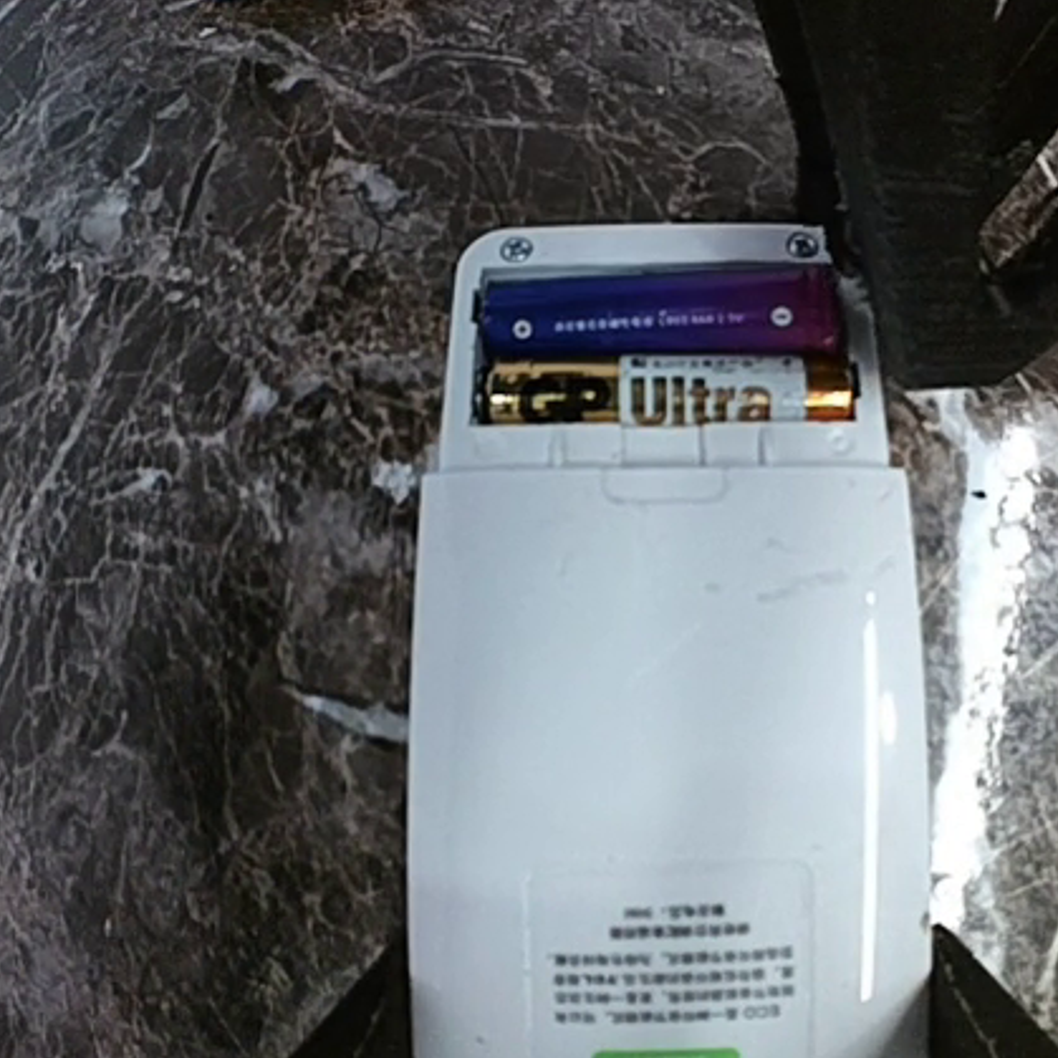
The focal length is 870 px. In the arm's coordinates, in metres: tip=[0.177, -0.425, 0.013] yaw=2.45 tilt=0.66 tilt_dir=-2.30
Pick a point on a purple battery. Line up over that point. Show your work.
Purple battery: at (713, 309)
Going straight down, the gripper lands at: (671, 980)
Gap right in the image ≈ 0.007 m
Gap up in the image ≈ 0.078 m
Image right, in the arm's axes = (cos(yaw), sin(yaw)) = (cos(2.45), sin(2.45)) = (-0.770, 0.638)
Image up, in the arm's axes = (-sin(yaw), cos(yaw)) = (-0.638, -0.770)
Move = gap right · image right + gap up · image up = 0.007 · (-0.770, 0.638) + 0.078 · (-0.638, -0.770) = (-0.055, -0.056) m
Goal = tip + move = (0.177, -0.425) + (-0.055, -0.056) = (0.122, -0.481) m
Length of the move = √((-0.055)² + (-0.056)²) = 0.078 m
Lined up already (within 0.02 m)? 0.078 ≥ 0.02, so no
